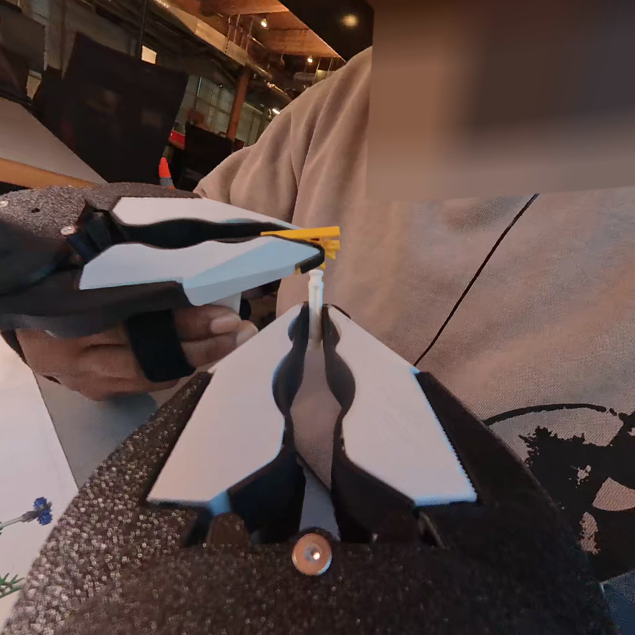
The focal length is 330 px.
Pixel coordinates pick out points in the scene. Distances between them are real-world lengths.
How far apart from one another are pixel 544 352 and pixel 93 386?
24.5 centimetres

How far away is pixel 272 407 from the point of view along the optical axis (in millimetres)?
83

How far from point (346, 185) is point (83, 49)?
1326mm

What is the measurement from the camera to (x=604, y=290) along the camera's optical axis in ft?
0.555

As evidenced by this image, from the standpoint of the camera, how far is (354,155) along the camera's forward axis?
281 millimetres

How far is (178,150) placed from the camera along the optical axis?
348.3 centimetres

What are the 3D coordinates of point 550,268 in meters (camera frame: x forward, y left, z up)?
(0.183, -0.128, 0.025)

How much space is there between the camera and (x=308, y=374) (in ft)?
0.866

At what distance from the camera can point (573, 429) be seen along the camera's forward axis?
0.167 metres

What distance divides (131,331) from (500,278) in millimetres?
197

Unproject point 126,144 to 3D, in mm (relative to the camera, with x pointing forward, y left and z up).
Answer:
(1056, 568, 508)

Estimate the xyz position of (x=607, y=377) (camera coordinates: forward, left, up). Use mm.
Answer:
(160, -144, -31)

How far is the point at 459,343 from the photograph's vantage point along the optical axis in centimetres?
20.1

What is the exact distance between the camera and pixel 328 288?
10.45 inches

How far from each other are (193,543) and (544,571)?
5.8 cm

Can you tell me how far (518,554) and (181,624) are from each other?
2.09 inches

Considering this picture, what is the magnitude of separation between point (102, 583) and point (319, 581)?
3.4 cm

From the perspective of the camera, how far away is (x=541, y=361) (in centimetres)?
17.5
